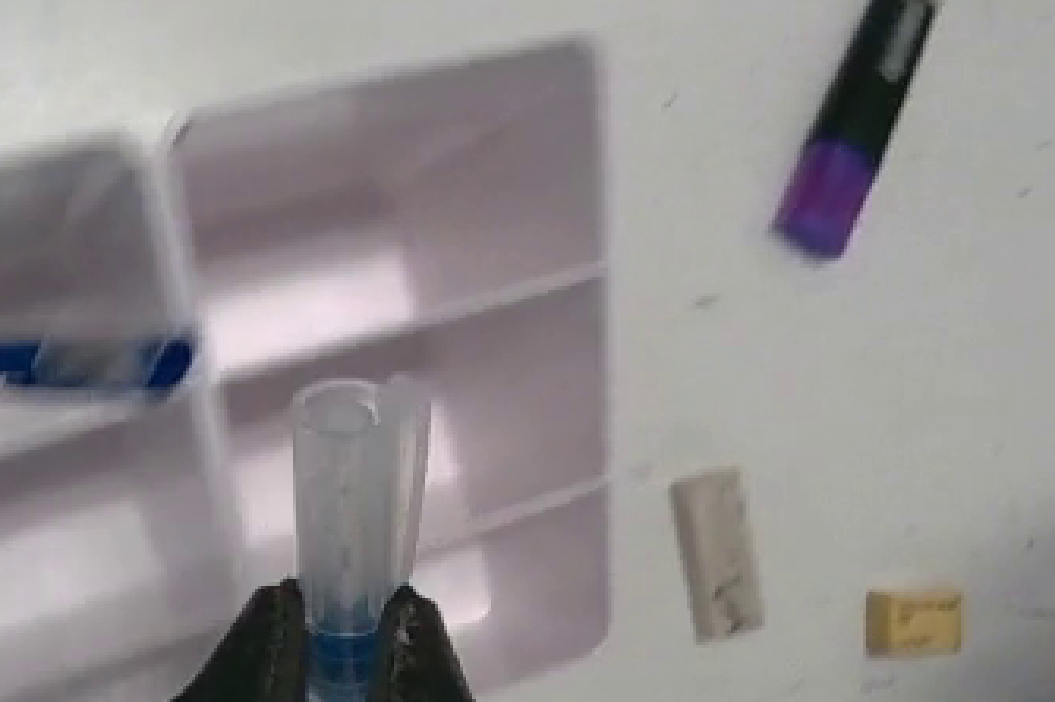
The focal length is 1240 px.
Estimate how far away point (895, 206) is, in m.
0.447
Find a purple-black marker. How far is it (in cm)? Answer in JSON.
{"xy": [864, 102], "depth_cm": 42.4}
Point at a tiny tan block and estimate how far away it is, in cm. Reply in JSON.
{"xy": [911, 621], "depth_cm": 43.7}
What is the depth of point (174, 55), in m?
0.357
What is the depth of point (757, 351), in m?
0.427
